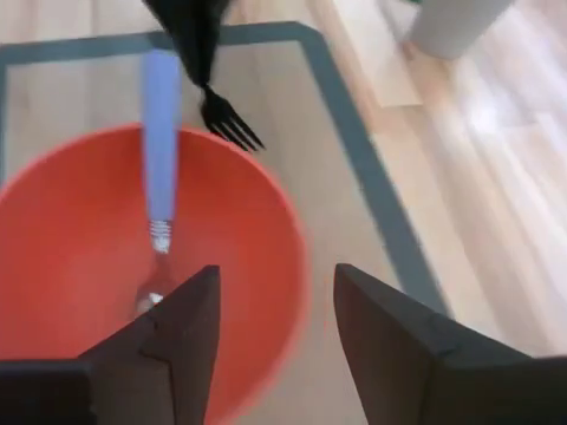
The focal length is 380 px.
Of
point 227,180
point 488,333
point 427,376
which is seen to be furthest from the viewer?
point 488,333

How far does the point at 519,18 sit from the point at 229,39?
0.304 meters

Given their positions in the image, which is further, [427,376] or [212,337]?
[212,337]

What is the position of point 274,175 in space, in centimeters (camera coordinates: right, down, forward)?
(-0.7, -2.7, 28.0)

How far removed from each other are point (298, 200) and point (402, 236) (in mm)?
77

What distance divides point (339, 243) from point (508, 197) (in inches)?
5.66

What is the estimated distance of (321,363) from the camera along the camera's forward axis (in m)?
0.229

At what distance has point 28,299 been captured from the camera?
0.558 feet

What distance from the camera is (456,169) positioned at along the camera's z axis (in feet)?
1.026

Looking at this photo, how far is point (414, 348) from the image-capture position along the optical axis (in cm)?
6.8

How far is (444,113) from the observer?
1.109 feet

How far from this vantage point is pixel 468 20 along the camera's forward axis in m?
0.328

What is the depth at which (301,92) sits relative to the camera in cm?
32.1

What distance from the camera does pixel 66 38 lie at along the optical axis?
1.000 feet

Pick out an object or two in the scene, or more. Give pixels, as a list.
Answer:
- blue handle [161,130]

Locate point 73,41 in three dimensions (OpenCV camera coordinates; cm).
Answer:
(-17.6, -14.4, 30.5)

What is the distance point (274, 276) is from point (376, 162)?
6.20 inches

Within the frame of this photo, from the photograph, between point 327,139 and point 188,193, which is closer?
point 188,193
